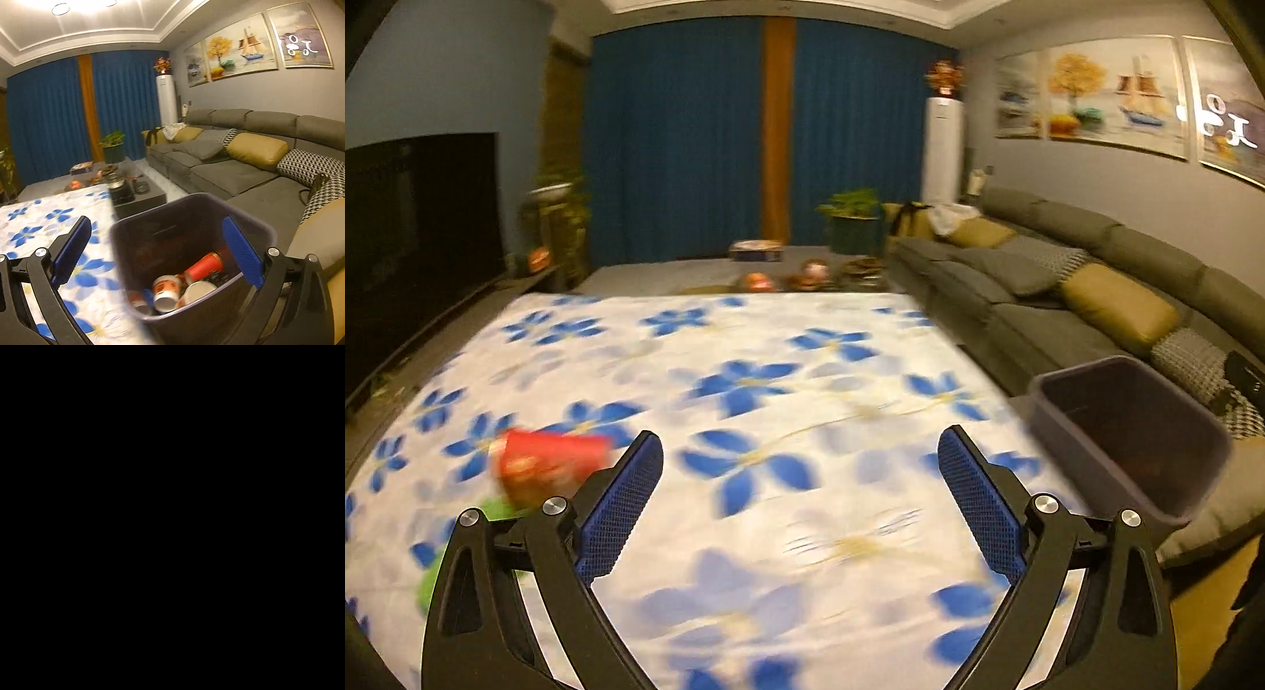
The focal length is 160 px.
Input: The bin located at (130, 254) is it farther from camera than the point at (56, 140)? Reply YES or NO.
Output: NO
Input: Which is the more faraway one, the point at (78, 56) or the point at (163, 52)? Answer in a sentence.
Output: The point at (163, 52) is the farther one.
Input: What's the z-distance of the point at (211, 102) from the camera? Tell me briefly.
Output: 2.46 m from the camera.
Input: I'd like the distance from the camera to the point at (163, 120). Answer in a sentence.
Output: That's 3.31 m.
